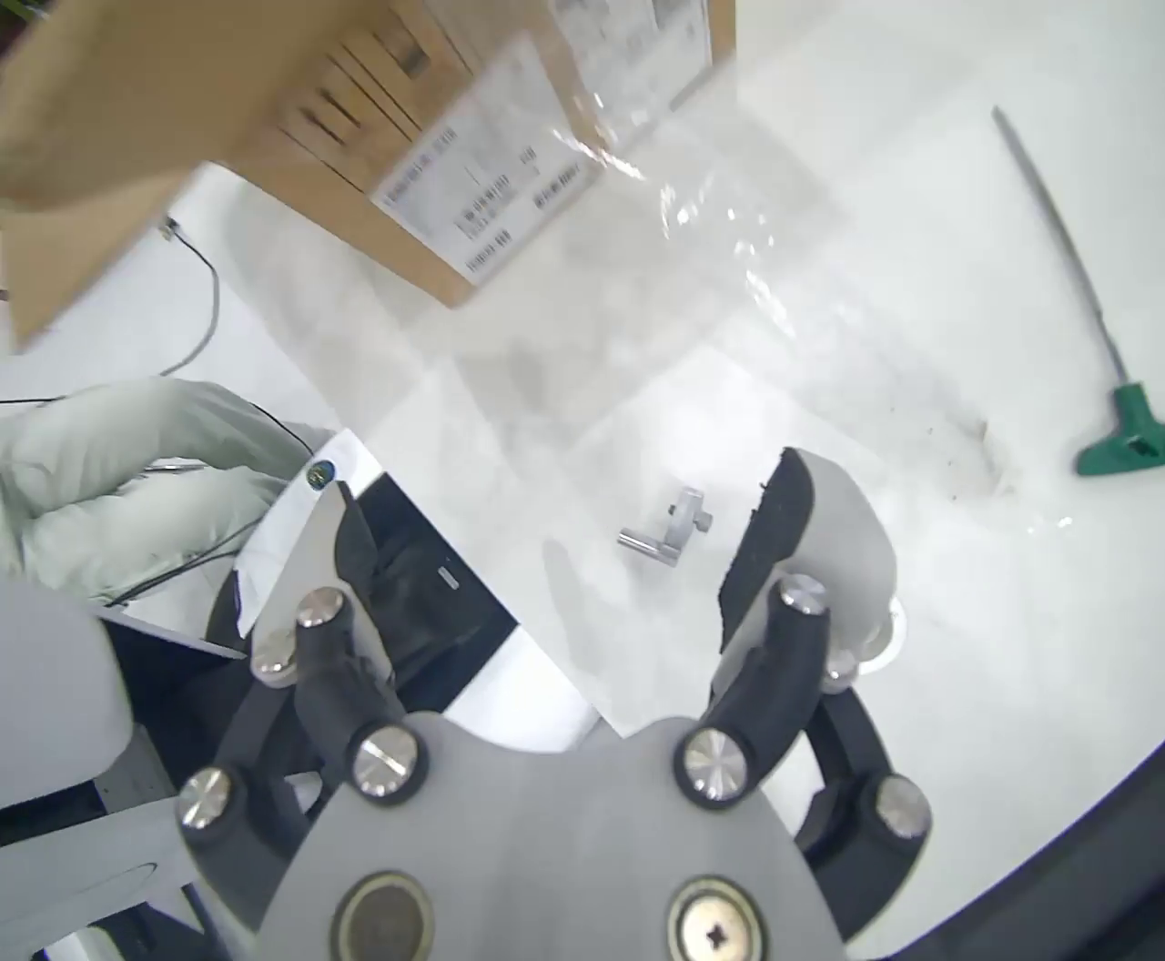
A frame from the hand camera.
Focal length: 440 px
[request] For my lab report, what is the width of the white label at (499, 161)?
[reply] 9.9 centimeters.
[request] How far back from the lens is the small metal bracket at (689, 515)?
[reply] 23.8 centimeters.
